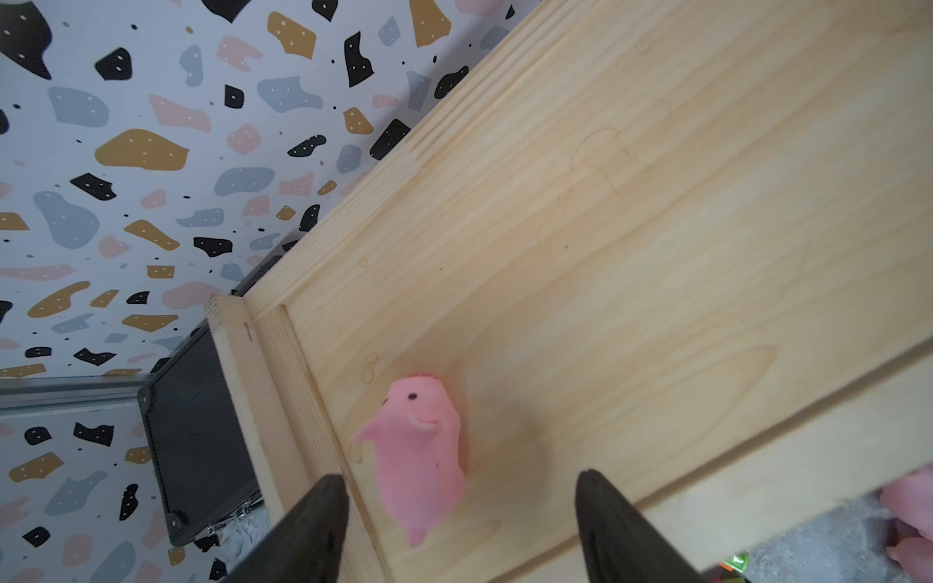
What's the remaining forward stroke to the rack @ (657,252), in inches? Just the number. 1.8
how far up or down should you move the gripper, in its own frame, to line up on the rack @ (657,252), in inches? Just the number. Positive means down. -2.0
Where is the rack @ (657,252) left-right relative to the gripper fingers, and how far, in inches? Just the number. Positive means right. +2.7
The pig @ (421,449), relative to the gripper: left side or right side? left
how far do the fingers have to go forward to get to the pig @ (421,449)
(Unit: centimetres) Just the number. 1.6
